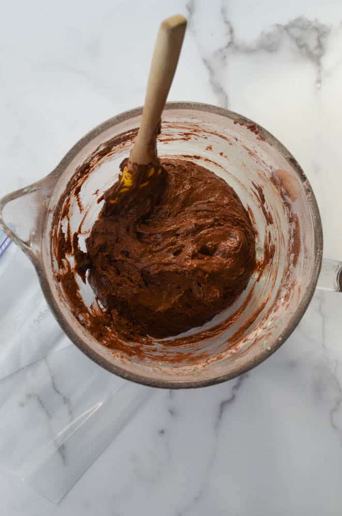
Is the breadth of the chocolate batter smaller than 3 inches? no
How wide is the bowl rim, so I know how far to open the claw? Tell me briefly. 8.7 inches or so.
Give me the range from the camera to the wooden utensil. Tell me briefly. Roughly 19.8 inches.
